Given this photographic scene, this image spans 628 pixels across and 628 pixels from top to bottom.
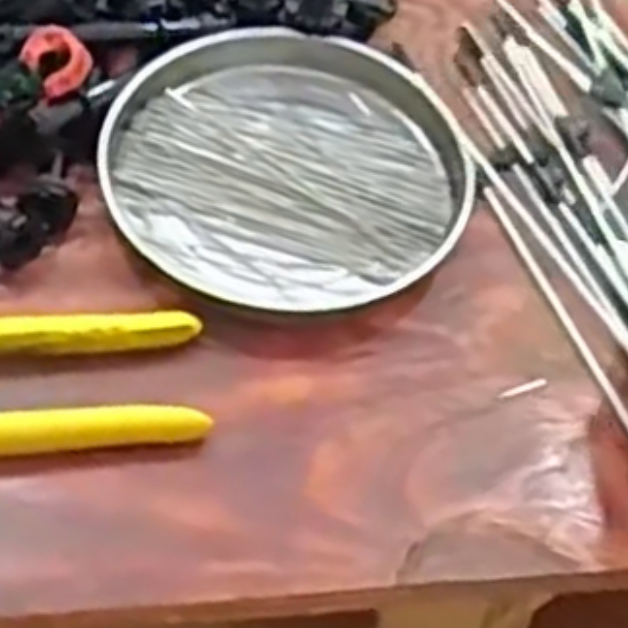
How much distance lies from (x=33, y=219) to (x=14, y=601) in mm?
132

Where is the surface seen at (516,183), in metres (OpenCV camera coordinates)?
(0.078, -0.050, 0.497)

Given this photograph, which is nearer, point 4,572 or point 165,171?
point 4,572

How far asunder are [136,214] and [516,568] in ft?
0.60

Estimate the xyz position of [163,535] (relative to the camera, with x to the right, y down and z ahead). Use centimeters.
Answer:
(-4.7, 6.9, 40.1)

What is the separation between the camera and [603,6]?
544 millimetres

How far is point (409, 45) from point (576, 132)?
0.08 meters

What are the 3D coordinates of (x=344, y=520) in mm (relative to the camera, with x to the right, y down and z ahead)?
(9, 65, 408)

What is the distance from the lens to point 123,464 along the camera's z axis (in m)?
0.42

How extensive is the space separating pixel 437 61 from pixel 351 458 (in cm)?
19.4

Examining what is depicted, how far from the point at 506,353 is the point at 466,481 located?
53 mm

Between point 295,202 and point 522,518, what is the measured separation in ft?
0.46

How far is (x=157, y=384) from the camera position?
0.43m

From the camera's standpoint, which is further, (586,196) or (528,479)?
(586,196)

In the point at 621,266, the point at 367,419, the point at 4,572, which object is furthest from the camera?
the point at 621,266

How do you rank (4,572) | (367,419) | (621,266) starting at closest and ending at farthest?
(4,572) < (367,419) < (621,266)

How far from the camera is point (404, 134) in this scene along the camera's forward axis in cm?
50.9

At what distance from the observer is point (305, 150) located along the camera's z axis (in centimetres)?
49.2

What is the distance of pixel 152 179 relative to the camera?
1.566ft

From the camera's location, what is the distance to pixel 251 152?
486 millimetres

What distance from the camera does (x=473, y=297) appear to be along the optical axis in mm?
466

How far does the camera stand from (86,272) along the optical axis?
0.46 m
